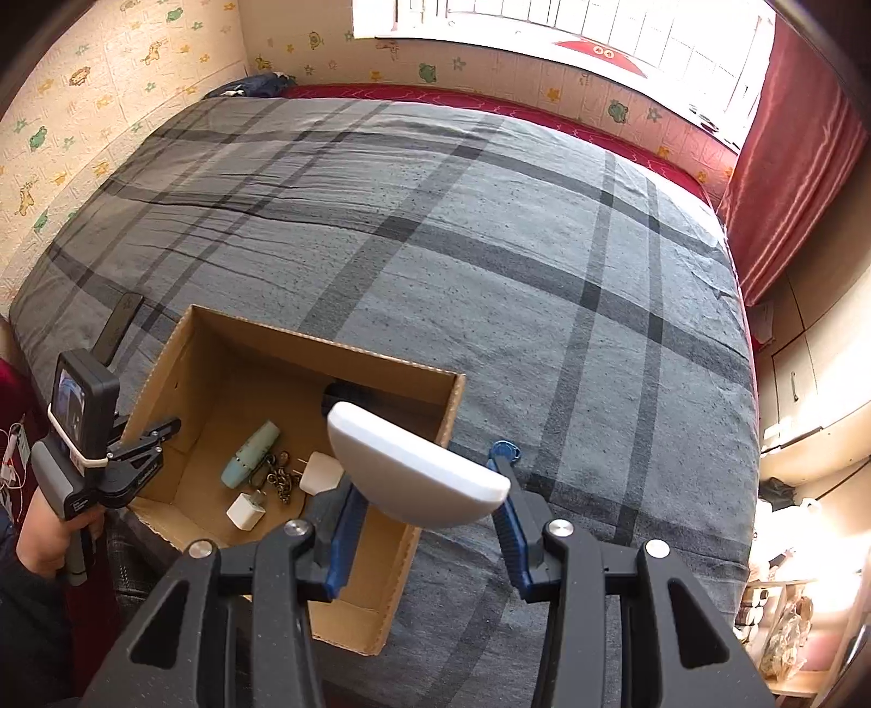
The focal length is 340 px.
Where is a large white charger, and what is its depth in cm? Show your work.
Position in the image: (415, 480)
Edge pixels: (330, 440), (486, 515)
Span in pixels = sqrt((486 - 330)**2 + (515 - 440)**2) = 173 px
Real span ~ 4.1 cm
Depth = focal length * real span / span in pixels = 340 * 4.1 / 173 = 8.1 cm
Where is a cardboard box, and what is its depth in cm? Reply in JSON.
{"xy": [225, 374], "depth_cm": 37.0}
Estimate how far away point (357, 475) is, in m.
0.080
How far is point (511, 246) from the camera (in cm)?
47.7
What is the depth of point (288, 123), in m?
0.686
